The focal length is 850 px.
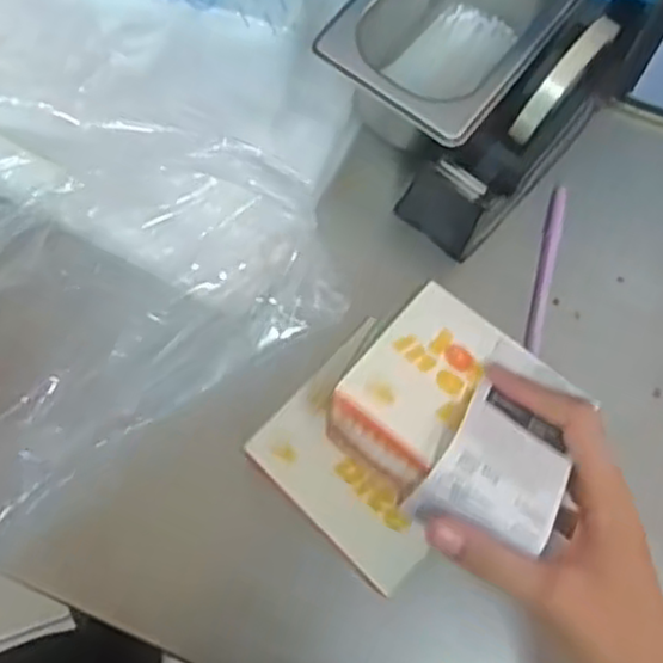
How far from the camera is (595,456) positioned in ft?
1.423

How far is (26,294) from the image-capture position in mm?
497

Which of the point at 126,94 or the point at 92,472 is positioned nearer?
the point at 92,472

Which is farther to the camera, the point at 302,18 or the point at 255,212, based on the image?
the point at 302,18

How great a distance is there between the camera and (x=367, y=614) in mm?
530

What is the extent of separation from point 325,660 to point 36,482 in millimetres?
196

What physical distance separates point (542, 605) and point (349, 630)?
16.7cm

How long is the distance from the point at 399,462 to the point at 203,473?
0.172m

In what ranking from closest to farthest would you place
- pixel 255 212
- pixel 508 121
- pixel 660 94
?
pixel 255 212, pixel 508 121, pixel 660 94

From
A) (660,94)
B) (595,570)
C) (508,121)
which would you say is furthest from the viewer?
(660,94)

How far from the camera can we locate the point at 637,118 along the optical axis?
60.6 centimetres

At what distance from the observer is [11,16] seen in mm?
544

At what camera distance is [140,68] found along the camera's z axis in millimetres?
567

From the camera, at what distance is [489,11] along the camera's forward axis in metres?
0.613

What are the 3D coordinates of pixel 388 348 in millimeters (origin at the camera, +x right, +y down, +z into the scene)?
(28, 7, 437)

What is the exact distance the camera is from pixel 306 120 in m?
0.565

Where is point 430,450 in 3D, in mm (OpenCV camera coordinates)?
(44, 53, 409)

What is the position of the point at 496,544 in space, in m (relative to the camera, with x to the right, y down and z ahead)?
(0.070, 0.090, 0.398)

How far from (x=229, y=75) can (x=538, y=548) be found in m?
0.356

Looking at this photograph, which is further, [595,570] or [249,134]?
[249,134]

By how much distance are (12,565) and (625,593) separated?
1.019ft

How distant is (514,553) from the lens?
0.397m

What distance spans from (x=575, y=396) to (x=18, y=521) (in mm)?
297
